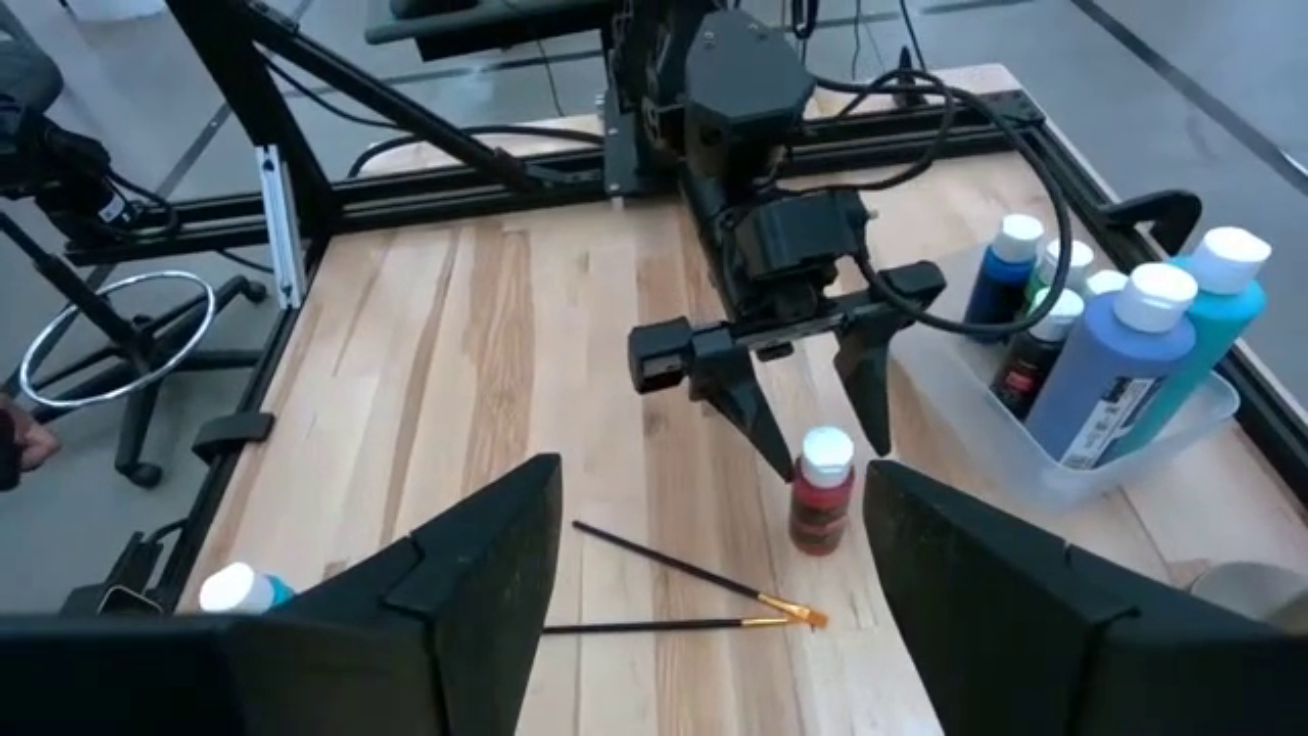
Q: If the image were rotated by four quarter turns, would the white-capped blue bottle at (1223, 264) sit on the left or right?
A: right
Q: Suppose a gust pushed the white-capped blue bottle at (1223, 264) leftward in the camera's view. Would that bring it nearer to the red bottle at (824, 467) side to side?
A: yes
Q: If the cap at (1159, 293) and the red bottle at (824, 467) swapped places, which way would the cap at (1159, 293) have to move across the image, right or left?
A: left
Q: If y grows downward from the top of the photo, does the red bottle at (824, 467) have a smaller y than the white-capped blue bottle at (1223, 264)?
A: no
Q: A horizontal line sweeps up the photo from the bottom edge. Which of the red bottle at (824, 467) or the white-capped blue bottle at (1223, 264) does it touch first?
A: the red bottle
